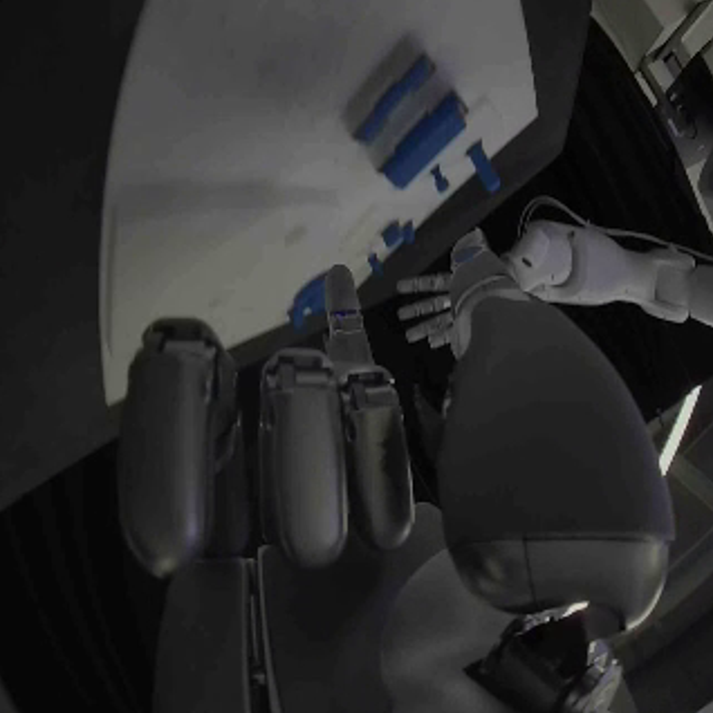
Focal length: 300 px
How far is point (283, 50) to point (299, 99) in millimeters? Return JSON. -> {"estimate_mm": 28}
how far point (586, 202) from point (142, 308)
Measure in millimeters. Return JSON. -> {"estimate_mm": 1451}
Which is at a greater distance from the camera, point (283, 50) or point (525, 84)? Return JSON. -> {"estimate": "point (525, 84)"}
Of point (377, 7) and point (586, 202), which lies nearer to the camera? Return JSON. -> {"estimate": "point (377, 7)"}
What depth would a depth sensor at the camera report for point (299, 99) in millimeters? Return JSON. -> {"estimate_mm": 123}
